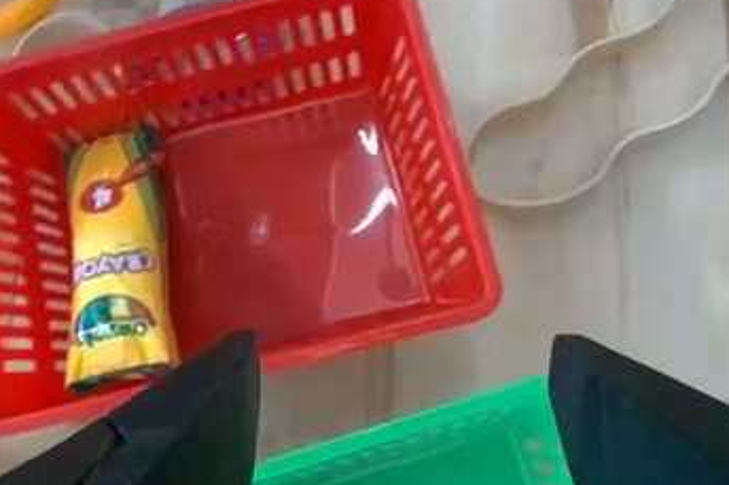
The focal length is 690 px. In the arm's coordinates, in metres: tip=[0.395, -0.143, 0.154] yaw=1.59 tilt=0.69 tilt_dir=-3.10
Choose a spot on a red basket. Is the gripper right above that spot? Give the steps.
Red basket: at (331, 257)
Spot straight below the gripper: (385, 421)
Gap right in the picture ≈ -0.016 m
Gap up in the picture ≈ 0.063 m
Picture right, in the arm's axes = (cos(yaw), sin(yaw)) = (cos(1.59), sin(1.59)) = (-0.019, 1.000)
Picture up, in the arm's axes = (-sin(yaw), cos(yaw)) = (-1.000, -0.019)
Move = gap right × picture right + gap up × picture up = -0.016 × (-0.019, 1.000) + 0.063 × (-1.000, -0.019) = (-0.063, -0.017) m
New position = tip + move = (0.395, -0.143) + (-0.063, -0.017) = (0.332, -0.160) m
Distance to move = √((-0.063)² + (-0.017)²) = 0.065 m
Lined up (within 0.02 m)? 0.065 ≥ 0.02, so no
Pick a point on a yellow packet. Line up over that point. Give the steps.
Yellow packet: at (119, 312)
Spot straight below the gripper: (385, 421)
Gap right in the picture ≈ -0.078 m
Gap up in the picture ≈ 0.035 m
Picture right, in the arm's axes = (cos(yaw), sin(yaw)) = (cos(1.59), sin(1.59)) = (-0.019, 1.000)
Picture up, in the arm's axes = (-sin(yaw), cos(yaw)) = (-1.000, -0.019)
Move = gap right × picture right + gap up × picture up = -0.078 × (-0.019, 1.000) + 0.035 × (-1.000, -0.019) = (-0.034, -0.079) m
New position = tip + move = (0.395, -0.143) + (-0.034, -0.079) = (0.361, -0.222) m
Distance to move = √((-0.034)² + (-0.079)²) = 0.086 m
Lined up to begin with (within 0.02 m)? 0.086 ≥ 0.02, so no
